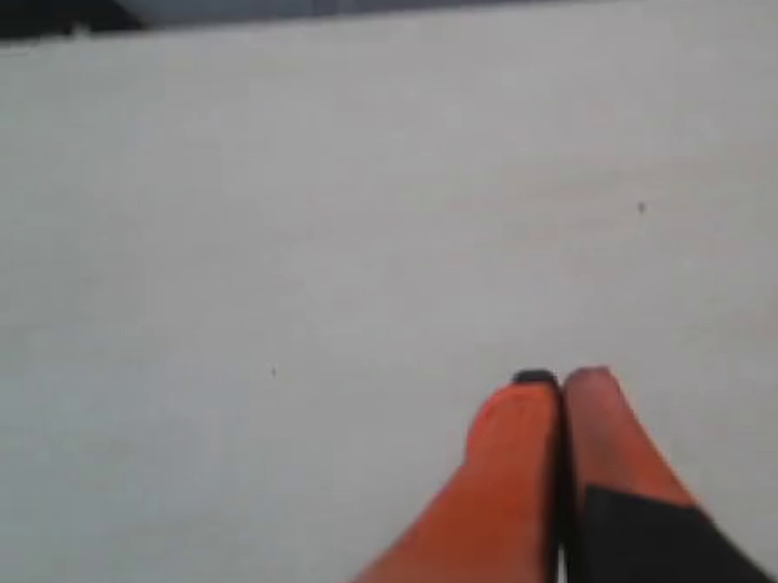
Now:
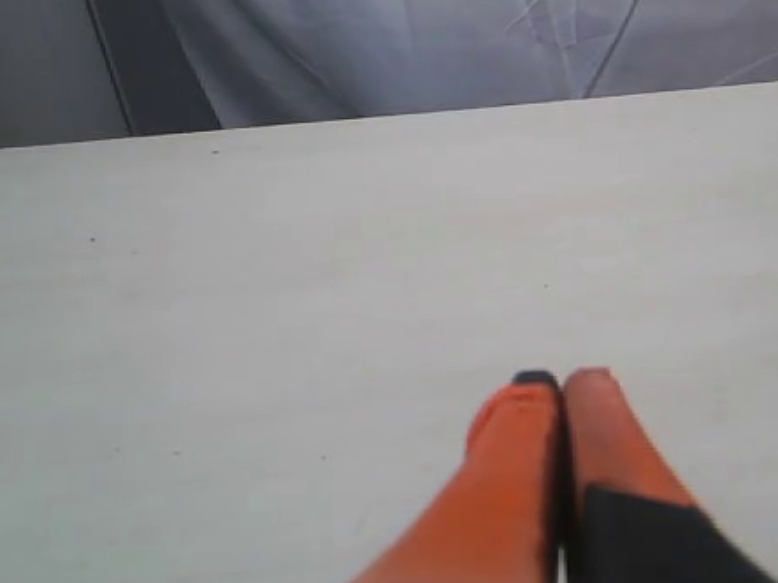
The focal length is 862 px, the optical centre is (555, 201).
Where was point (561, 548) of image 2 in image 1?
on the gripper
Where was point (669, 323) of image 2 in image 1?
[402, 425]
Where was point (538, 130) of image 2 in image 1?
[275, 75]
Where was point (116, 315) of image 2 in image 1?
out of view
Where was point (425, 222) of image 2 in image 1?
[118, 245]
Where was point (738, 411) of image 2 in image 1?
hidden
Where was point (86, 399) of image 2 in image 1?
out of view
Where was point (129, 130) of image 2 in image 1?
out of view
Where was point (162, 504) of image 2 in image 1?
out of view
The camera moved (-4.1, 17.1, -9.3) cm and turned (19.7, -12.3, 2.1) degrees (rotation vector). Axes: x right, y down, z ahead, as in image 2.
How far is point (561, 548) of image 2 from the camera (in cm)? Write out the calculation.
Match in image 1: it moves with the camera, so can't triangulate
Depth ≈ 10.5 cm
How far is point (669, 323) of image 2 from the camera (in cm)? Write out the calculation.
Match in image 1: (402, 425)
Lens distortion: small
Corrected for the turn = (402, 425) rotated by (-19.7, 12.3, -2.1) degrees = (596, 785)
Disparity in y = 785 − 323 = 462 px
Pixels from centre = 785 − 201 = 584 px
Depth = (focal length × move down − pixels from centre × move ahead) ÷ disparity = (862 × 17.1 − 584 × (-9.3)) ÷ 462 = (14740.2 − (-5431.2)) ÷ 462 = 20171.4 ÷ 462 = 43.7 cm
